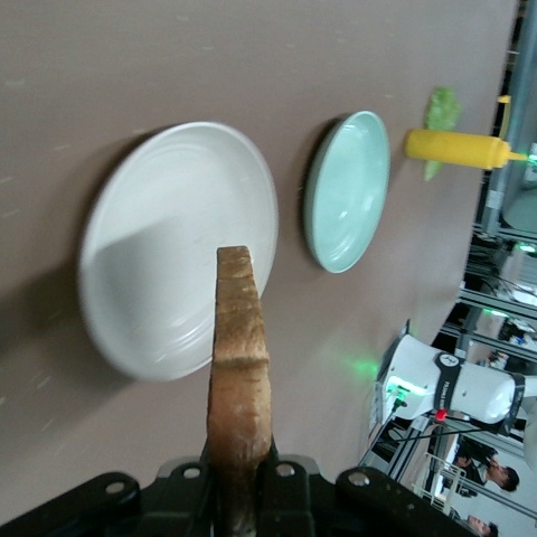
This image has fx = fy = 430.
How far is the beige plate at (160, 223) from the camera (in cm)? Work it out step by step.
Real span ≈ 19.1 cm
Opposite edges: (98, 347), (255, 147)
Apparent span = √((255 - 98)² + (347 - 147)²) = 254 px
Depth = focal length × real span / apparent span = 430 × 19.1 / 254 = 32.3 cm
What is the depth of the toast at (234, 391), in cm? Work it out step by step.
Real span ≈ 1.7 cm
Opposite edges: (208, 391), (271, 391)
Apparent span = 271 - 208 = 63 px
Depth = focal length × real span / apparent span = 430 × 1.7 / 63 = 11.6 cm
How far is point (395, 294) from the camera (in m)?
0.88
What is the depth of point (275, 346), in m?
0.52
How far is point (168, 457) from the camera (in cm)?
40.3
